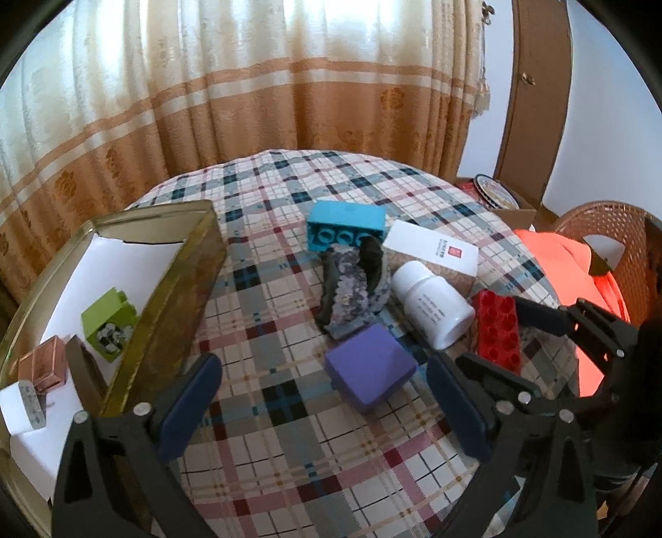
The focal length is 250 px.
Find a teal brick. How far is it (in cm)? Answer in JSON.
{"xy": [348, 226], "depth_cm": 19.4}
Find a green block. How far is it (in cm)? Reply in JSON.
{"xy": [110, 327], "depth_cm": 12.2}
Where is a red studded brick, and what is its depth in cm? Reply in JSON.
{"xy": [497, 331], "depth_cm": 13.0}
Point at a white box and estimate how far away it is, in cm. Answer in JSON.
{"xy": [432, 248], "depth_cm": 17.8}
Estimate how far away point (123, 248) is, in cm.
21.3
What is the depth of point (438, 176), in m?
0.754
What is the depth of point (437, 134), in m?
0.627
